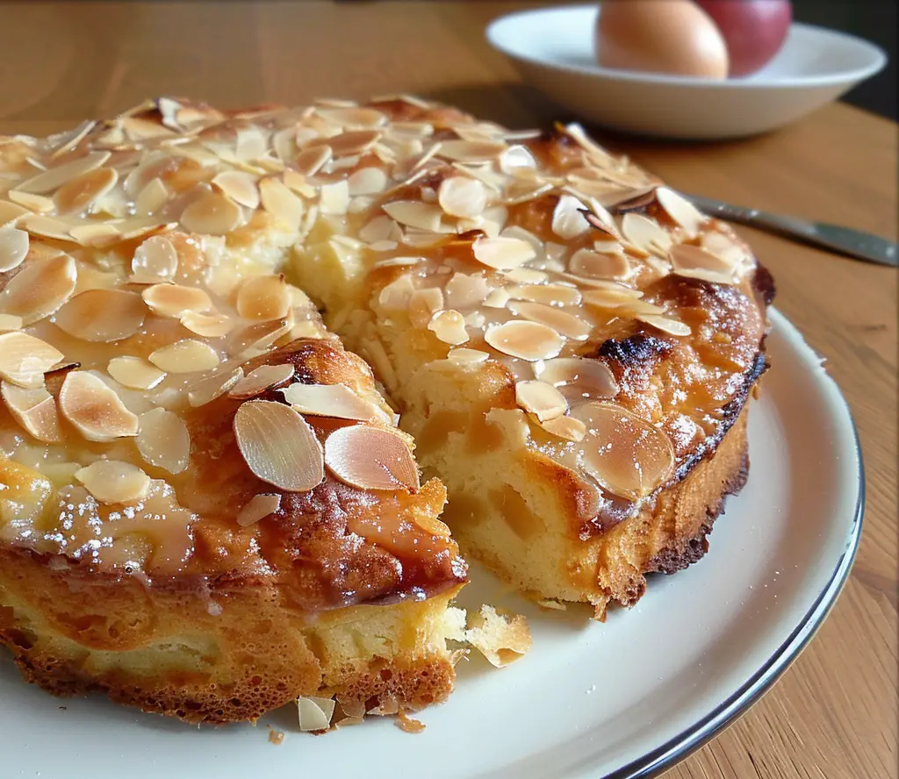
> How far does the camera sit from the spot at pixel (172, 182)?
About 13.0 in.
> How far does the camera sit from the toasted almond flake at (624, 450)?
About 10.7 in.
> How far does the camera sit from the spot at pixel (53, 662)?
About 9.9 in.
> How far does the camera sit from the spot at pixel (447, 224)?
About 13.1 in.
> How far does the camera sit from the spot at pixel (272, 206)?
About 13.2 in.
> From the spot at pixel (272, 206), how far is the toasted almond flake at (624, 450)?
4.7 in or so.
